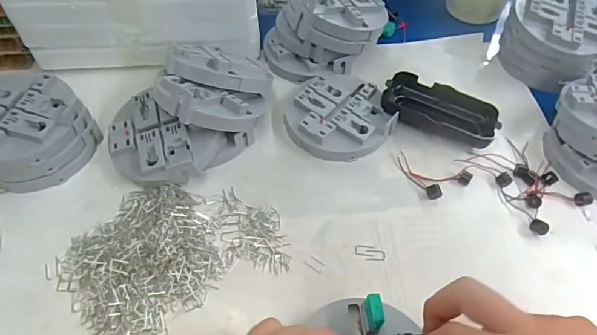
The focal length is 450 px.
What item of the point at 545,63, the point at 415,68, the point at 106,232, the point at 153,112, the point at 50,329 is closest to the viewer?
the point at 50,329

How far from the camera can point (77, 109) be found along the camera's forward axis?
401mm

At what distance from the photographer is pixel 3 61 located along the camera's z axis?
0.50 m

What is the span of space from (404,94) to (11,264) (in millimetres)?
382

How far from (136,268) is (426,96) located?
315mm

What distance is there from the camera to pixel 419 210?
39.7cm

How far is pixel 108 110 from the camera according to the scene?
1.534ft

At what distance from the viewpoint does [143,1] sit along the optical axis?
0.42m

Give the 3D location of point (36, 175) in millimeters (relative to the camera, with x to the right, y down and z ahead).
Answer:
(-227, 7, 390)

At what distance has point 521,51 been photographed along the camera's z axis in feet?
1.55

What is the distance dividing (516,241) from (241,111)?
0.26m

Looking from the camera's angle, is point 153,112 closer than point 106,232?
No

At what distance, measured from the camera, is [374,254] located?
1.214ft

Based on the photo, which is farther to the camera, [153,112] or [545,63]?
[545,63]

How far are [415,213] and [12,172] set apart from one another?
1.137ft

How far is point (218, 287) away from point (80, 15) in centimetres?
29.8

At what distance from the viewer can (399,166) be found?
42.2 centimetres

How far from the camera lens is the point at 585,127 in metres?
0.40

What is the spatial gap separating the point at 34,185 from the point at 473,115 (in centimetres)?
41.4

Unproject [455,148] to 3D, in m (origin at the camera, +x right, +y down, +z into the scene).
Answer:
(0.152, -0.018, 0.437)

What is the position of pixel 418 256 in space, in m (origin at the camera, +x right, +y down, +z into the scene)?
(0.098, 0.073, 0.371)

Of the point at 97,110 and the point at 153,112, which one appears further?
the point at 97,110

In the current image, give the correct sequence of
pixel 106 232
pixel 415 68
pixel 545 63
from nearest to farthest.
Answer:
pixel 106 232, pixel 545 63, pixel 415 68
